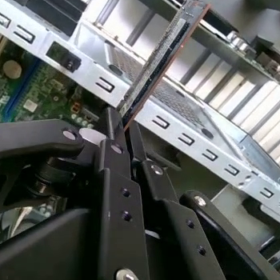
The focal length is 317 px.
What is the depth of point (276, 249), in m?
0.272
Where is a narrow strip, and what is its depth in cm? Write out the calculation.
Location: (165, 54)
Edges: (121, 114), (198, 0)
Size in pixels = sqrt((198 - 121)^2 + (114 - 0)^2) = 138 px
Real size: about 5.9 cm
Depth = focal length * real size / size in pixels = 317 * 5.9 / 138 = 13.6 cm
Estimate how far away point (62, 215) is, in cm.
8.3
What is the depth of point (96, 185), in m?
0.095
